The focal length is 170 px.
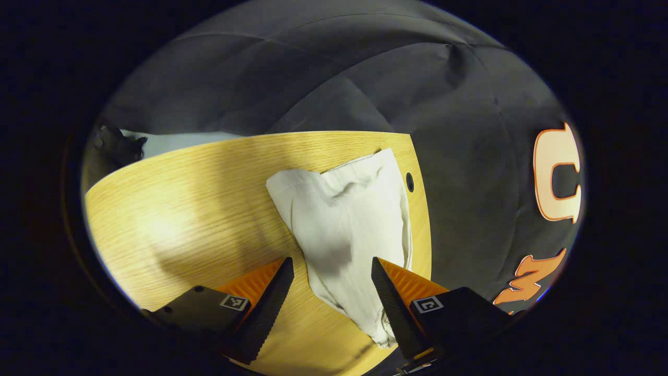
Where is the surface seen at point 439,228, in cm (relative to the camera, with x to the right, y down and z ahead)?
(29.4, 11.8, 38.7)

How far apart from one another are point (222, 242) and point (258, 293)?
5.5 cm

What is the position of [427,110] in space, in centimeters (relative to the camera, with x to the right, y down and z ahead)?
(23.1, -22.5, 31.9)

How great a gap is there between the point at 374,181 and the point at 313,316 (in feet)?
0.72

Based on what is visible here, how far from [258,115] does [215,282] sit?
58.3 cm

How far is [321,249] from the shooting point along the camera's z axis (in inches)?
6.08

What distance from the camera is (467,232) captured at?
12.58 inches

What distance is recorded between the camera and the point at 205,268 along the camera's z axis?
8.6cm

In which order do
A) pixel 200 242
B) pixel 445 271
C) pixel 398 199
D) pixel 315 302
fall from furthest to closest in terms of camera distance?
pixel 445 271
pixel 398 199
pixel 315 302
pixel 200 242

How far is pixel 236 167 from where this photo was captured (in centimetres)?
12.0

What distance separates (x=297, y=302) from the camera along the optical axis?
13.2 centimetres

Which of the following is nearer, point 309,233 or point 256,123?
point 309,233

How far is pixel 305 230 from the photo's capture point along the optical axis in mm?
146

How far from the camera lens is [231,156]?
0.12 m

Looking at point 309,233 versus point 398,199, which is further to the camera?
point 398,199

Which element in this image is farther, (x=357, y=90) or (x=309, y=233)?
(x=357, y=90)

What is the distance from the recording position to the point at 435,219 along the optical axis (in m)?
0.39

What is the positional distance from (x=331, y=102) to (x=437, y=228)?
0.52 meters

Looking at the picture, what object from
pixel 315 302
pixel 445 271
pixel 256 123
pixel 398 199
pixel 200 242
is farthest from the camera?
pixel 256 123

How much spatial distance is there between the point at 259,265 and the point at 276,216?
0.05 meters

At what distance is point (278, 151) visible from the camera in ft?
0.49

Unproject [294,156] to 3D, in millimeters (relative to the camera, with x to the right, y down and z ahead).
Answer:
(-40, -40, 162)

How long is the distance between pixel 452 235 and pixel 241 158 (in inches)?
19.40
